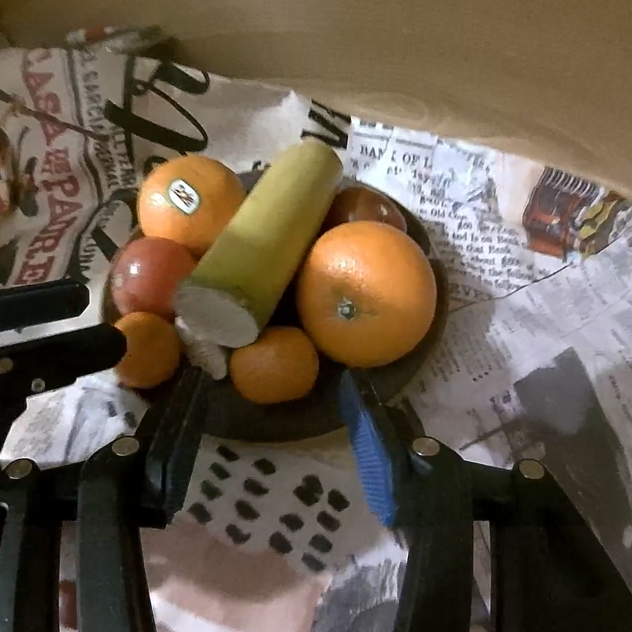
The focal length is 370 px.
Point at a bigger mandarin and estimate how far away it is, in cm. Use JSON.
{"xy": [366, 290], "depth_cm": 14.1}
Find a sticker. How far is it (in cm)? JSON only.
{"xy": [182, 194], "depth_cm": 18.8}
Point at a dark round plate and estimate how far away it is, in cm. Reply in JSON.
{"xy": [235, 418], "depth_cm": 15.4}
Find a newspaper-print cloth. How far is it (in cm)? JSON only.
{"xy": [584, 351], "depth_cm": 16.0}
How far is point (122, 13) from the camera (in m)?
0.269
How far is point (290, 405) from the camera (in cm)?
15.8
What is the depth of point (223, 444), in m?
0.160
